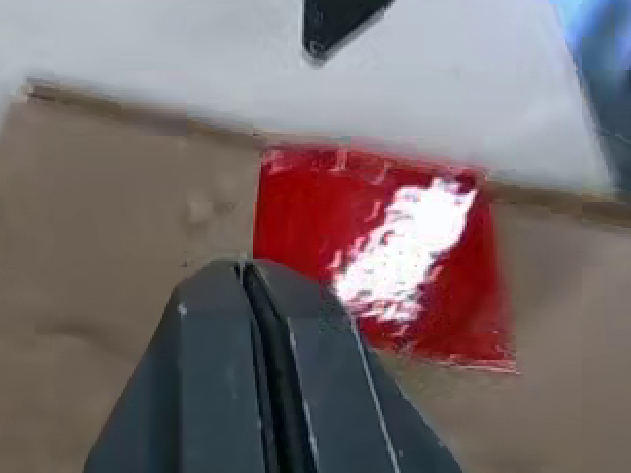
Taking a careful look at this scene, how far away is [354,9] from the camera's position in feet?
0.613

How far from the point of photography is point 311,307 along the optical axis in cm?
7.6

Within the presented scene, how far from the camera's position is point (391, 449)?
2.53 inches

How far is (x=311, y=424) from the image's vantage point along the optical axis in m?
0.063

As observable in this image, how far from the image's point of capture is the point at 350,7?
18.7cm

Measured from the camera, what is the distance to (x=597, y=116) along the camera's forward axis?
304mm

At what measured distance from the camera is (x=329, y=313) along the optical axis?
0.246 ft

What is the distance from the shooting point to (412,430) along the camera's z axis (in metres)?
0.067
